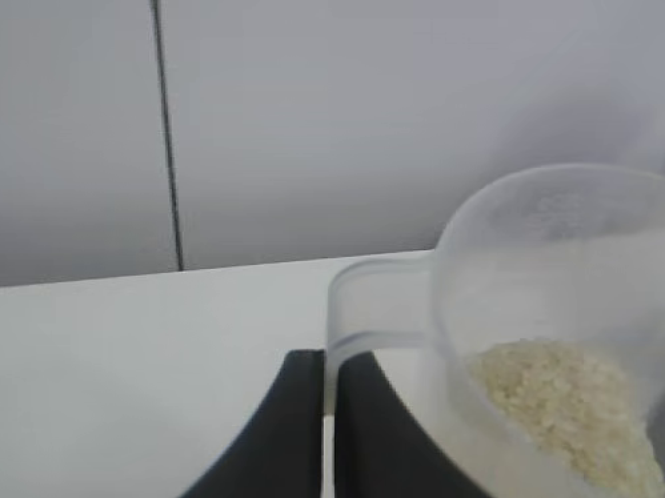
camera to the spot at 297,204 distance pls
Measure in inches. Somewhere near 20.5 inches.
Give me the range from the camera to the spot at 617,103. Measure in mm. Depth: 506 millimetres.
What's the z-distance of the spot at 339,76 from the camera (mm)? Looks like 466 millimetres.
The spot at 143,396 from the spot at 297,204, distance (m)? Close to 0.198 metres.
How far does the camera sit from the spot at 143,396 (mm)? Around 377 millimetres.
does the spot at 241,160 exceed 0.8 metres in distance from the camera no
